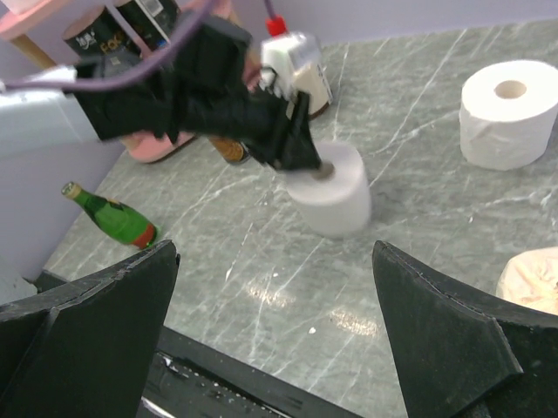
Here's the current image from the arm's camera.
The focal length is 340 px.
If I'm looking through this camera, how far away is the spot at (56,343)? Answer in a sentence.
The spot at (56,343) has a depth from the camera of 0.072 metres.

The spot at (184,184) is how far from the camera? Answer in a sentence.
The depth at the spot at (184,184) is 0.745 metres.

Quick one: depth of the spot at (277,363)? Answer in a sentence.
From the lens, the spot at (277,363) is about 0.463 metres away.

distance camera the spot at (362,74)
Answer in a sentence.
The z-distance from the camera to the spot at (362,74) is 0.711 metres.

